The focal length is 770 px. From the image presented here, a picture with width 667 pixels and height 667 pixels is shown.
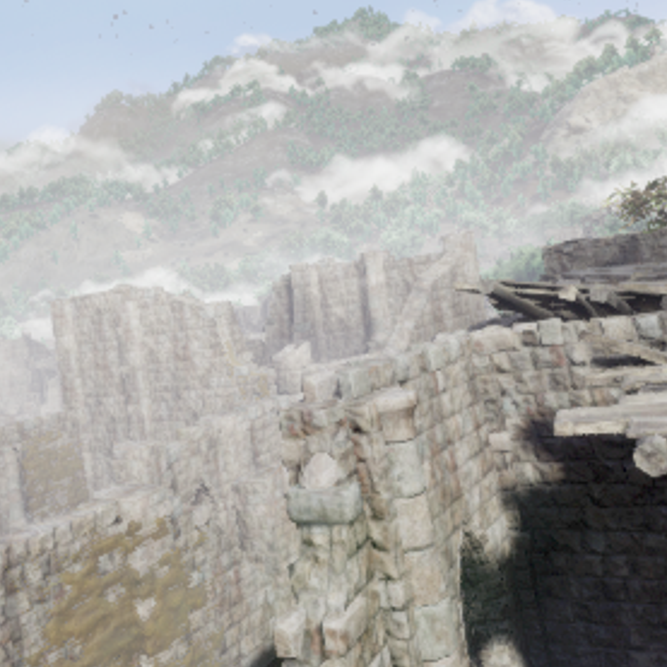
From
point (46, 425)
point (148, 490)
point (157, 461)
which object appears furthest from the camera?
point (46, 425)

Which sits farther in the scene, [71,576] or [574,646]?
[71,576]

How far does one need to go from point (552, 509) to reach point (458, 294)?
78.8ft

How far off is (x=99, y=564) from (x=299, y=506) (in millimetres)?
9924

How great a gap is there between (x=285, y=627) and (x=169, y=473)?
59.8ft

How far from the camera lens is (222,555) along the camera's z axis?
21.4 meters

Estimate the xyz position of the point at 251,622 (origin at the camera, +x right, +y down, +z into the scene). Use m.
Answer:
(-2.36, 7.84, 22.26)

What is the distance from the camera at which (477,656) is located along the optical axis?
1390 centimetres

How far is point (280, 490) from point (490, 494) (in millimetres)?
10128

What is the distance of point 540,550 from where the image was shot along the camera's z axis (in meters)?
15.2

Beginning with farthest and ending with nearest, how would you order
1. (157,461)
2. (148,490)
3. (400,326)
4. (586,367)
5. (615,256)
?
1. (400,326)
2. (615,256)
3. (157,461)
4. (148,490)
5. (586,367)

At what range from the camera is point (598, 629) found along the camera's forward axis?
1499cm

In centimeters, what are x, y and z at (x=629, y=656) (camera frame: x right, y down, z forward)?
(512, 557, 1482)

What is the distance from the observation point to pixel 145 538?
18.5 meters

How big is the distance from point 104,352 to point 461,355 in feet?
98.2

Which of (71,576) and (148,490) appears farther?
(148,490)

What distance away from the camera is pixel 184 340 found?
1475 inches

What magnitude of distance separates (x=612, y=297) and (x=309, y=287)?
3006cm

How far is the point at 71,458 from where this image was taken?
40.9 m

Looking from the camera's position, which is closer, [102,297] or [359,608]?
[359,608]

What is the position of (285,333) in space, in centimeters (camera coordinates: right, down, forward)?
(-300, -13, 4575)

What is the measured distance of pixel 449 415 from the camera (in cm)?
1333

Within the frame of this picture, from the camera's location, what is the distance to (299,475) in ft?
33.0
